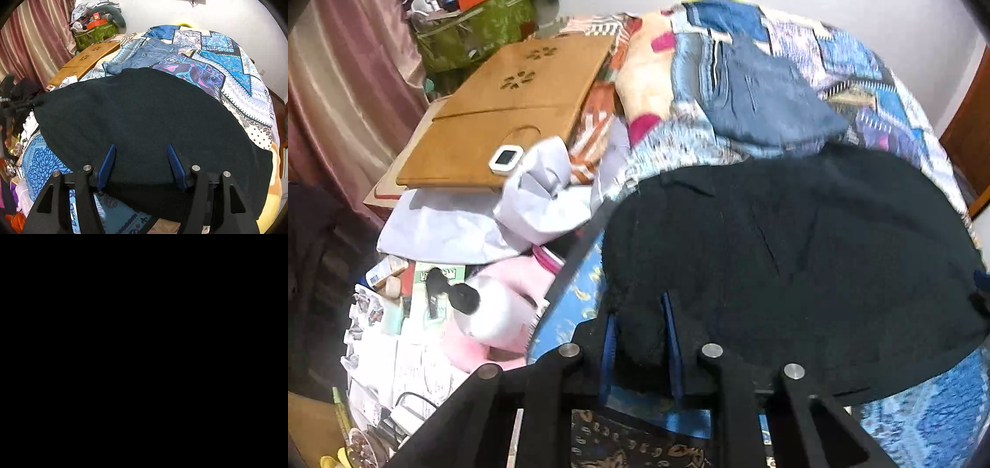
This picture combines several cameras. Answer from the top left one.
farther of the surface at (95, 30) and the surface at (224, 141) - the surface at (95, 30)
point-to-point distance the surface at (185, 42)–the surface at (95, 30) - 47.8 inches
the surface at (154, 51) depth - 17.8 inches
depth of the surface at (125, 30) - 51.6 inches
